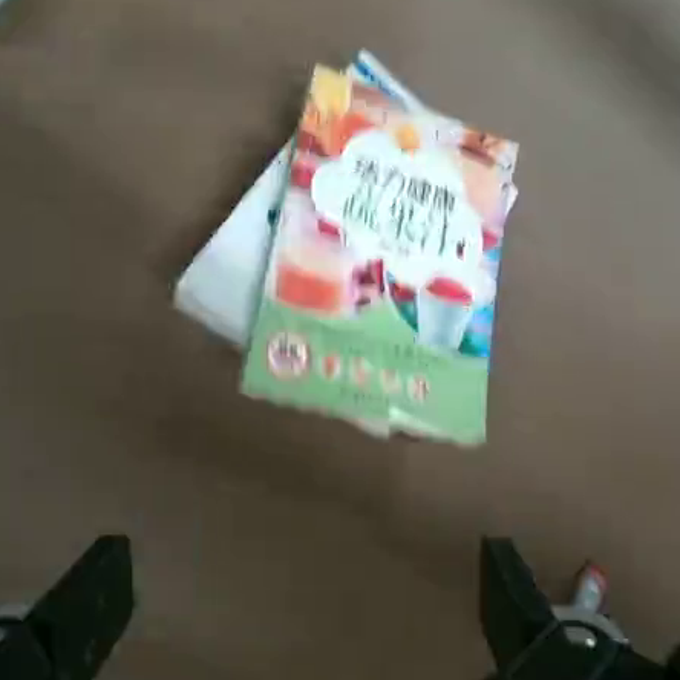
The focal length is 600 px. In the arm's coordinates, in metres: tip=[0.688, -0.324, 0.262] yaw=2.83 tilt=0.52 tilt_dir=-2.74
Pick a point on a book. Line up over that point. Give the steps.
Book: at (372, 330)
Where the gripper would land: (178, 503)
Offset right in the picture ≈ 0.119 m
Offset up in the picture ≈ 0.118 m
Picture right, in the arm's axes = (cos(yaw), sin(yaw)) = (cos(2.83), sin(2.83)) = (-0.952, 0.307)
Picture up, in the arm's axes = (-sin(yaw), cos(yaw)) = (-0.307, -0.952)
Move = offset right × picture right + offset up × picture up = 0.119 × (-0.952, 0.307) + 0.118 × (-0.307, -0.952) = (-0.150, -0.076) m
New position = tip + move = (0.688, -0.324) + (-0.150, -0.076) = (0.538, -0.400) m
Length of the move = √((-0.150)² + (-0.076)²) = 0.168 m
Lined up to begin with (within 0.02 m)? 0.168 ≥ 0.02, so no
